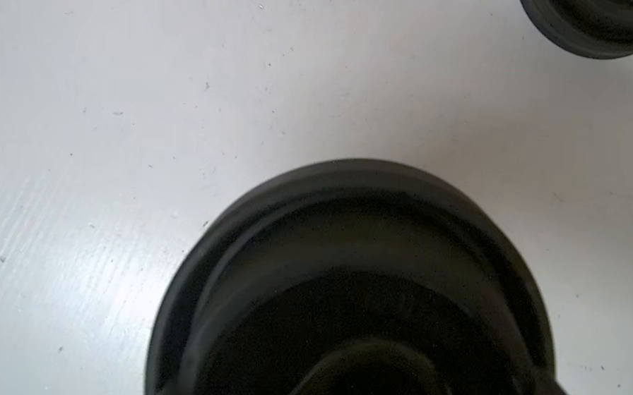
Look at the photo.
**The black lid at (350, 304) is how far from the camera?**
8.8 cm

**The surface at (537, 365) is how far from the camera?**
9.7 cm

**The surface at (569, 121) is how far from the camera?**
22.8 cm

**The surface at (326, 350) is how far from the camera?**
9.0 cm

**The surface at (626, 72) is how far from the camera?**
22.3 cm

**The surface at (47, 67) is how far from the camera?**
26.0 cm

